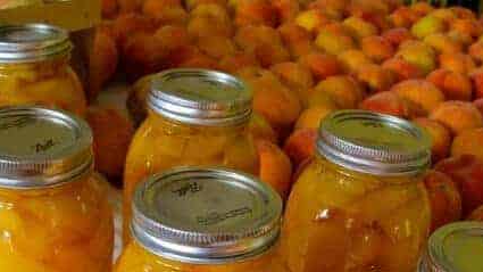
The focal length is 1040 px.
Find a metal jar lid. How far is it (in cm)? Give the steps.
Position in the image: (206, 215)
Edge pixels: (133, 213), (280, 217)
Size in the image = √((280 - 133)² + (217 - 213)²) = 147 px
Real size ≈ 7.1 cm
Depth = focal length × real size / size in the image = 1040 × 7.1 / 147 = 50.2 cm
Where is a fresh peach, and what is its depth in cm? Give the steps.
Position in the image: (109, 139)
Edge pixels: (105, 107), (115, 180)
Size in the image = √((115 - 105)² + (180 - 107)²) = 74 px
Real size ≈ 5.5 cm
Depth = focal length × real size / size in the image = 1040 × 5.5 / 74 = 77.3 cm
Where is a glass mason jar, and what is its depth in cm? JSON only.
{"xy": [26, 255], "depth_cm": 54.8}
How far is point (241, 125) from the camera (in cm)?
60.5
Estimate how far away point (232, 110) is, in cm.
59.5
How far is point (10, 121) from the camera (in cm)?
58.0
